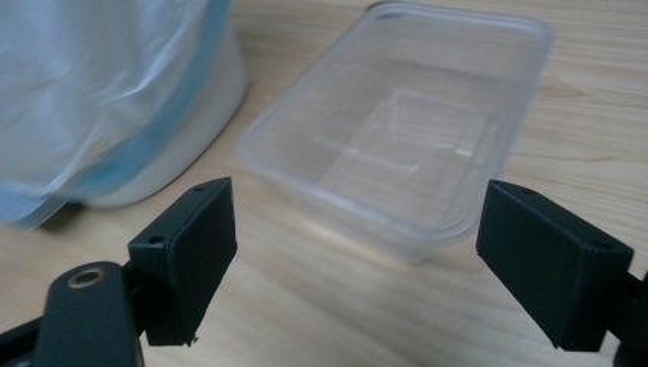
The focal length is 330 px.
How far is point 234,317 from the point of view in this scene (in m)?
0.18

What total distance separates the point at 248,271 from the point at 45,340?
14.6 cm

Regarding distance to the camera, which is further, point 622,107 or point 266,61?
point 266,61

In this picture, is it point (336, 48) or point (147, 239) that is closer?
point (147, 239)

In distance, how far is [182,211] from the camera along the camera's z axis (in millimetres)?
77

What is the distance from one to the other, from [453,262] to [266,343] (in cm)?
10.6

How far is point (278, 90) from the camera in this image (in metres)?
0.30

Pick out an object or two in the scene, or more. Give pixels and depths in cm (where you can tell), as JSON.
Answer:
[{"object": "clear plastic container", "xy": [405, 129]}, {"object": "loose plastic bag", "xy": [93, 92], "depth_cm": 16.6}, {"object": "wooden table", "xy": [321, 321], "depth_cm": 16.9}]

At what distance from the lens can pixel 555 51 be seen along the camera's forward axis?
281 millimetres

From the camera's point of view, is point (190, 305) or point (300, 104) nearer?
point (190, 305)

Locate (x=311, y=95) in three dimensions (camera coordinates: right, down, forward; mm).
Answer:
(-11, -76, 287)

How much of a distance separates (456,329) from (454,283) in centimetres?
2.3

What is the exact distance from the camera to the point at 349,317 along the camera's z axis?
0.551 feet

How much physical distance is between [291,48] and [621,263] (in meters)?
0.33

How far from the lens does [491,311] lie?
0.16 metres

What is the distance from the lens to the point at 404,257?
183 millimetres

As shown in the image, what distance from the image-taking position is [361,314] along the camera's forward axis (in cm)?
16.8

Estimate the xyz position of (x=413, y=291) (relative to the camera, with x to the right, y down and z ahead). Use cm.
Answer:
(4.6, 5.6, 17.1)
